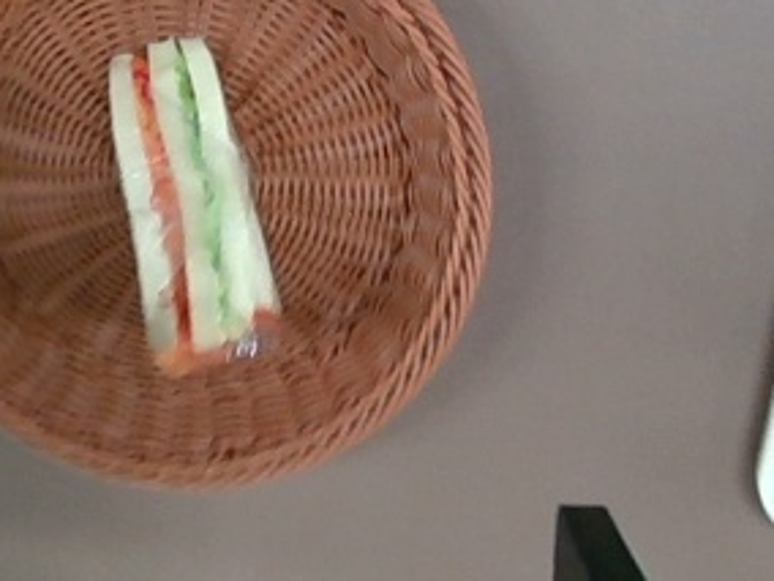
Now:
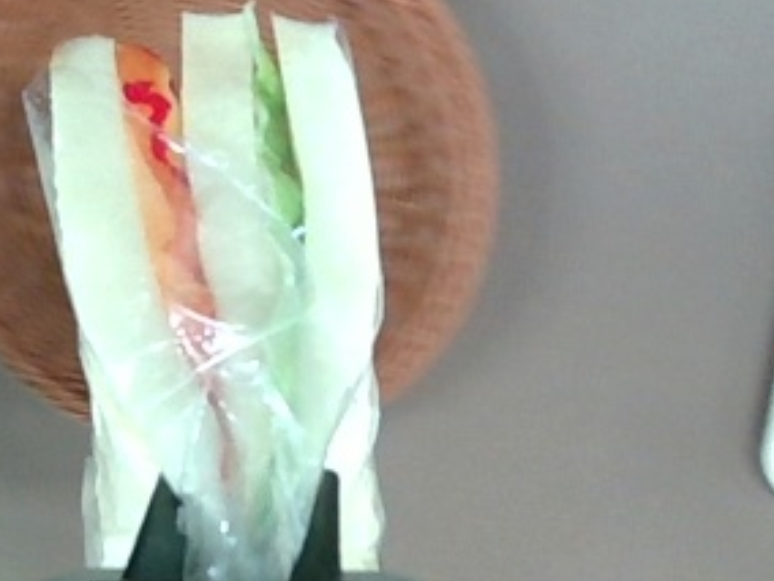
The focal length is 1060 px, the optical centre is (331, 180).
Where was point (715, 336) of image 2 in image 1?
[708, 360]
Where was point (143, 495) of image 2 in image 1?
moved
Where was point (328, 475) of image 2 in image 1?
moved
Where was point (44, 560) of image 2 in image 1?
out of view
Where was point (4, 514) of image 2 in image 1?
out of view
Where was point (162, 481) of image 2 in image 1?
moved
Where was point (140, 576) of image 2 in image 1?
on the gripper
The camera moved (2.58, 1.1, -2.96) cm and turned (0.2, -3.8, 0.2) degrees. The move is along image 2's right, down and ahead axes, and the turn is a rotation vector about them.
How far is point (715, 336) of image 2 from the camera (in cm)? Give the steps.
Same point in image 1: (708, 360)
Lens distortion: small
Corrected for the turn = (708, 360) rotated by (-0.2, 3.8, -0.2) degrees = (790, 367)
Disparity in x = 790 - 715 = 75 px
Pixels from centre = 790 - 331 = 459 px
Depth = (focal length × move right - pixels from centre × move ahead) / disparity = (1060 × 2.58 - 459 × (-2.96)) / 75 = (2734.8 - (-1358.64)) / 75 = 4093.44 / 75 = 54.6 cm
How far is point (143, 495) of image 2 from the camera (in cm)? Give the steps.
Same point in image 1: it moved, so can't triangulate
Depth by eye ≈ 14.9 cm
